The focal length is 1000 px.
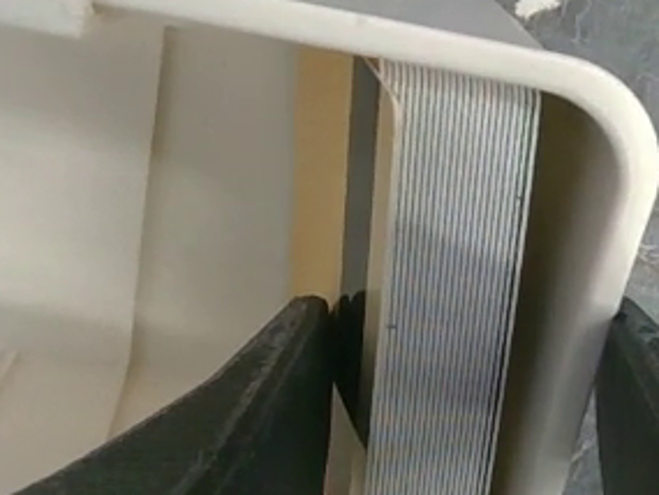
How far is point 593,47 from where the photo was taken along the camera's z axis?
0.588 feet

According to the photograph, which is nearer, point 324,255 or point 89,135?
point 324,255

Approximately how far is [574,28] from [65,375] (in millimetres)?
113

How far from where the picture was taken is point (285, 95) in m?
0.18

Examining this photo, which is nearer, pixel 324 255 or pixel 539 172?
pixel 539 172

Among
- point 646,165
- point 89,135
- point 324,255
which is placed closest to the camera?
point 646,165

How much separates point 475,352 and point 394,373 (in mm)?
10

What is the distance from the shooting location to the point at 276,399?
4.14 inches

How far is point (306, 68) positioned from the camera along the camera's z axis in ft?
0.56

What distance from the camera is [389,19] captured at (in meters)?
0.10

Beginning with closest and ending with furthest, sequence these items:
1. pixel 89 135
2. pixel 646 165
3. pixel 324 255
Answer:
pixel 646 165 → pixel 324 255 → pixel 89 135

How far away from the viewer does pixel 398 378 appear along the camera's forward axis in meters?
0.12

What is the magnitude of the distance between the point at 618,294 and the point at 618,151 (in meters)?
0.02

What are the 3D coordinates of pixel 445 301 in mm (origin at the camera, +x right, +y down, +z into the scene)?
(14, 6, 121)

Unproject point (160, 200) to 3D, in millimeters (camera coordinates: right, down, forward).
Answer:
(-29, -9, 185)

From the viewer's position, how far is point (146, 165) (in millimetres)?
183

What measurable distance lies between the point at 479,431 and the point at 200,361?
8.1 centimetres

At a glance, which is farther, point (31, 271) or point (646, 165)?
point (31, 271)

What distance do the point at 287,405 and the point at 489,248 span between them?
0.03 meters

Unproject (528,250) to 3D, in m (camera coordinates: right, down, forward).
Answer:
(0.026, 0.000, 0.128)

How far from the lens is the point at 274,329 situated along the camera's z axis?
13.1 centimetres

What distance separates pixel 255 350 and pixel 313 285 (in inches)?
1.73

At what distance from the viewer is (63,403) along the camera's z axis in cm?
18.9
